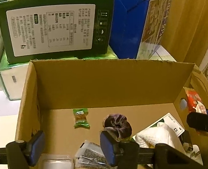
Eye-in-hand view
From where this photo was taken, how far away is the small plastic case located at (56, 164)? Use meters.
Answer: 0.259 meters
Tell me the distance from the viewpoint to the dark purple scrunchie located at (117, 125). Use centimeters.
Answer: 30.3 centimeters
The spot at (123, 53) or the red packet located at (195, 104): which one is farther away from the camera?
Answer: The spot at (123, 53)
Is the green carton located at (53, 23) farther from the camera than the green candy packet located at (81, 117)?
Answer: No
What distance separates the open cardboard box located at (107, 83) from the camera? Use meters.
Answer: 0.318 meters
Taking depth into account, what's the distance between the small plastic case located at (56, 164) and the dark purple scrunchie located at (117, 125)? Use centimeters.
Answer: 13.0 centimeters
